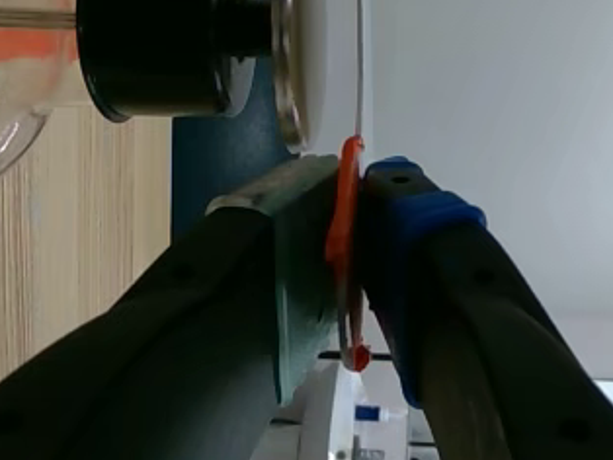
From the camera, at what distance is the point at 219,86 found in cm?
13.7

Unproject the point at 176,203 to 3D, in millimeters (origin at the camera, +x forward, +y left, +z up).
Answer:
(602, 96, 21)

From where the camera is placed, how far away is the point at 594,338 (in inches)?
96.84

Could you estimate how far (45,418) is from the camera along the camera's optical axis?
0.07 meters

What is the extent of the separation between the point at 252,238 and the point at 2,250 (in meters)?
0.29

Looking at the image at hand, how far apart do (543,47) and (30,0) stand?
1.31m

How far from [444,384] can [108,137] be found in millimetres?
399

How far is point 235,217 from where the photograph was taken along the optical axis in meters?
0.11

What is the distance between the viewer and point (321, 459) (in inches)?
87.87

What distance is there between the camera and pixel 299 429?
2.36 m

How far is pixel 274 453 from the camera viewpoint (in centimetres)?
238.1

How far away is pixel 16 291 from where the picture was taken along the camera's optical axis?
379 mm

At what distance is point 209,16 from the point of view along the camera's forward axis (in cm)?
13.1

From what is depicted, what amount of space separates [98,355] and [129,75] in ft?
0.24

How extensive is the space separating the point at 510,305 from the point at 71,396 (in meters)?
0.04

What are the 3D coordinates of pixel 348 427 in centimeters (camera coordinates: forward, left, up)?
(231.3, -12.9, -58.1)

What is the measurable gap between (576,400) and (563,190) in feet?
5.86

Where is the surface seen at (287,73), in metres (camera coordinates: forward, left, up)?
(0.137, 0.003, 0.028)
